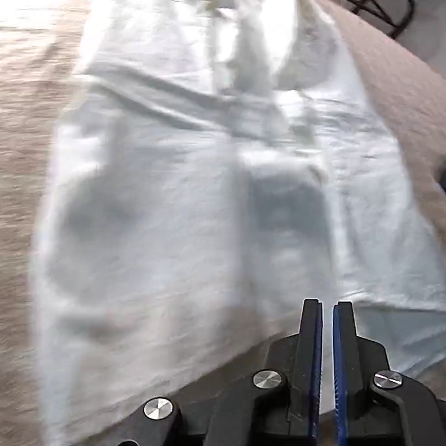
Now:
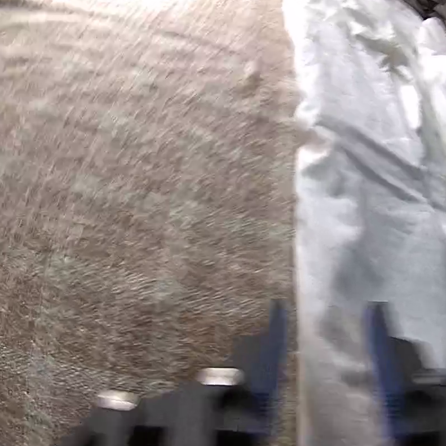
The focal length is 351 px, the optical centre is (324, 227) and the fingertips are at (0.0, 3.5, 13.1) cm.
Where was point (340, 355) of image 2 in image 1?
[61, 299]
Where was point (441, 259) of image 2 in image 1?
[225, 187]
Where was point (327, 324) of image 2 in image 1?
[50, 266]
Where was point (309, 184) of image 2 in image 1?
[64, 131]
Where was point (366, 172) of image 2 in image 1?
[133, 108]
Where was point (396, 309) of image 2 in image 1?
[153, 247]
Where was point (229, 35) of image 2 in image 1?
[44, 17]
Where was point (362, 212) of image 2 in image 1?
[112, 147]
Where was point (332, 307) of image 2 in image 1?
[56, 247]
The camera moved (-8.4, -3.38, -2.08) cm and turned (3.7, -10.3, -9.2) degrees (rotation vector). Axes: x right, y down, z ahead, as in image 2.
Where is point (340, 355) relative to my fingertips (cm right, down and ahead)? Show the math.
Same point in image 1: (61, 299)
Lens distortion: too large to triangulate
Estimated depth ≈ 14.0 cm
Right of the camera ≈ 0.7 cm
Down from the camera ≈ 5.4 cm
Offset = (right, down, depth) − fingertips = (0.7, 5.4, 14.0) − (0.0, 3.5, 13.1) = (0.7, 1.9, 0.9) cm
Between the fingers? no
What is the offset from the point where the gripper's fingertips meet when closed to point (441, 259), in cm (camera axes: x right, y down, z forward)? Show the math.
Same point in image 1: (225, 187)
Lens distortion: small
Corrected for the turn = (225, 187) rotated by (-3.7, 10.3, 9.2) degrees = (296, 201)
Shift in x = 296 − 441 = -145 px
Pixels from centre = 296 − 324 = -28 px
Depth = (focal length × move right − pixels from centre × move ahead) ÷ shift = (351 × (-8.4) − (-28) × (-2.08)) ÷ (-145) = (-2948.4 − 58.24) ÷ (-145) = -3006.64 ÷ (-145) = 20.7 cm
Right of the camera ≈ 7.3 cm
Down from the camera ≈ 2.0 cm
Offset = (right, down, depth) − fingertips = (7.3, 2.0, 20.7) − (0.0, 3.5, 13.1) = (7.3, -1.5, 7.6) cm
Between the fingers? no
